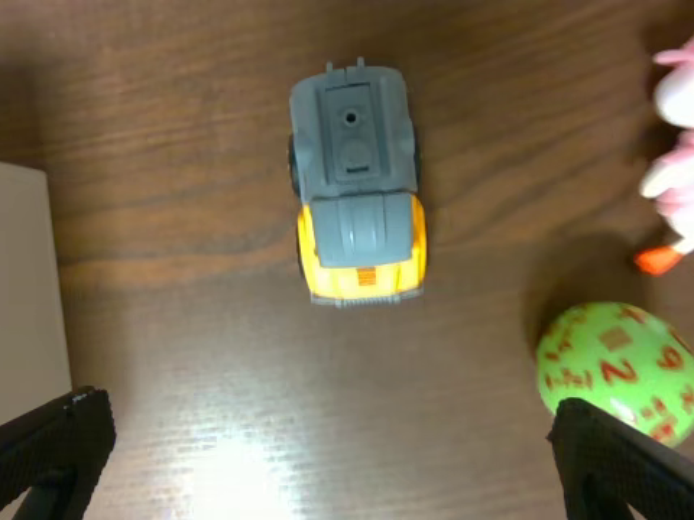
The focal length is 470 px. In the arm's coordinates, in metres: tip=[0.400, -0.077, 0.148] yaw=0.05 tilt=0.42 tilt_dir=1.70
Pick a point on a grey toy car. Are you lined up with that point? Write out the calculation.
Grey toy car: pixel (353, 153)
Spot straight below the gripper: (340, 320)
Error right in the image ≈ 0.006 m
Error up in the image ≈ 0.076 m
Image right, in the arm's axes = (cos(yaw), sin(yaw)) = (cos(0.05), sin(0.05)) = (0.999, 0.050)
Image up, in the arm's axes = (-sin(yaw), cos(yaw)) = (-0.050, 0.999)
Move = error right × image right + error up × image up = 0.006 × (0.999, 0.050) + 0.076 × (-0.050, 0.999) = (0.002, 0.076) m
New position = tip + move = (0.400, -0.077) + (0.002, 0.076) = (0.402, -0.001) m
Distance to move = √(0.002² + 0.076²) = 0.076 m
Lined up (within 0.02 m)? 0.076 ≥ 0.02, so no
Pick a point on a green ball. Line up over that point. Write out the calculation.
Green ball: pixel (616, 360)
Spot straight below the gripper: (340, 320)
Error right in the image ≈ 0.113 m
Error up in the image ≈ -0.007 m
Image right, in the arm's axes = (cos(yaw), sin(yaw)) = (cos(0.05), sin(0.05)) = (0.999, 0.050)
Image up, in the arm's axes = (-sin(yaw), cos(yaw)) = (-0.050, 0.999)
Move = error right × image right + error up × image up = 0.113 × (0.999, 0.050) + (-0.007) × (-0.050, 0.999) = (0.113, -0.001) m
New position = tip + move = (0.400, -0.077) + (0.113, -0.001) = (0.513, -0.078) m
Distance to move = √(0.113² + (-0.001)²) = 0.113 m
Already lined up (within 0.02 m)? 0.113 ≥ 0.02, so no
